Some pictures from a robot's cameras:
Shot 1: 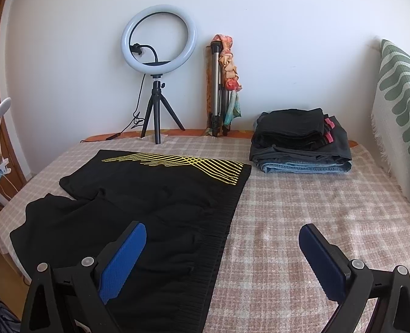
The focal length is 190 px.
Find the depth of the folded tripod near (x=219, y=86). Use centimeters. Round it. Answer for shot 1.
53

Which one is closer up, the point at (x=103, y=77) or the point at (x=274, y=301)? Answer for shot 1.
point at (x=274, y=301)

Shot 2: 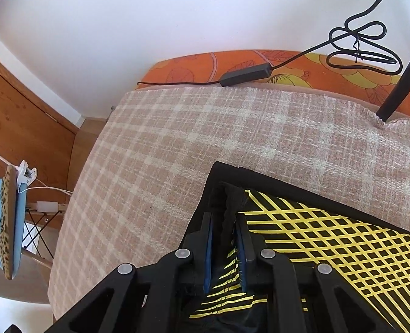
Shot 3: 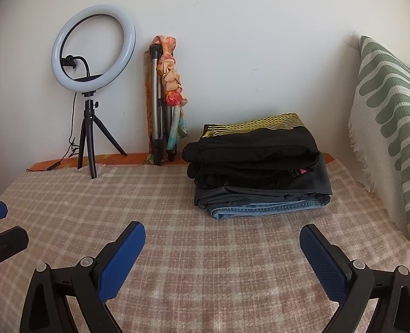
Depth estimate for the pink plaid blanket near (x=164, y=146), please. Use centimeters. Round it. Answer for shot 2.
23

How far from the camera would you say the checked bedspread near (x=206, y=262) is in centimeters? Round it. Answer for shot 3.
24

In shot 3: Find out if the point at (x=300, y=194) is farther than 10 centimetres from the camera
Yes.

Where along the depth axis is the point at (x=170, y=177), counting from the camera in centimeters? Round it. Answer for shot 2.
20

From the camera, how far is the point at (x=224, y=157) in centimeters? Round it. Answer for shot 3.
30

